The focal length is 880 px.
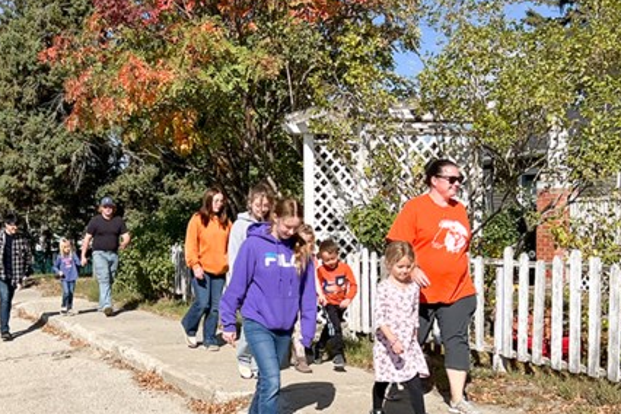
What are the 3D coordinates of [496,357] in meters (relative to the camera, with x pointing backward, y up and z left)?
(-7.81, -1.30, -1.57)

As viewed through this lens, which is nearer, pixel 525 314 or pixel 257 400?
pixel 257 400

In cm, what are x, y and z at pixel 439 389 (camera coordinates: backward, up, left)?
(-737, -150, -104)

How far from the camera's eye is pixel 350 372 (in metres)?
8.25

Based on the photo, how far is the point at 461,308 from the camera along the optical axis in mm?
6319

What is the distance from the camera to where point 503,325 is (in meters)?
7.78

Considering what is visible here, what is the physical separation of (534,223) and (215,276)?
10.8ft

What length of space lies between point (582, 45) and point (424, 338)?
13.0ft

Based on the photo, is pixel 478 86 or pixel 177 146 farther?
pixel 177 146

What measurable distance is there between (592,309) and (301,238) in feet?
7.46

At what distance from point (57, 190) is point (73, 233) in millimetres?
1463

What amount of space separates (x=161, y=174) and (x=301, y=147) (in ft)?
28.4

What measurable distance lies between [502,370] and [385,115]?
10.3 ft

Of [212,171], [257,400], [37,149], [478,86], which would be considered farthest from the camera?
[37,149]

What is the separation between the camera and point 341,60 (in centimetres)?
1102

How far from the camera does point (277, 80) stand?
12.1 meters

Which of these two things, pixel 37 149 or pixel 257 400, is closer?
pixel 257 400

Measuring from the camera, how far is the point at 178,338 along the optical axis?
10567mm

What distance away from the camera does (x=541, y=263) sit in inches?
291

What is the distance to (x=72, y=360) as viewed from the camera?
32.4 feet

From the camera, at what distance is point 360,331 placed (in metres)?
9.60

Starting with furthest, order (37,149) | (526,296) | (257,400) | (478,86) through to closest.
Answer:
1. (37,149)
2. (478,86)
3. (526,296)
4. (257,400)

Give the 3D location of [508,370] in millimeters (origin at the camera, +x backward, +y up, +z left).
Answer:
(-7836, -1417, -1669)
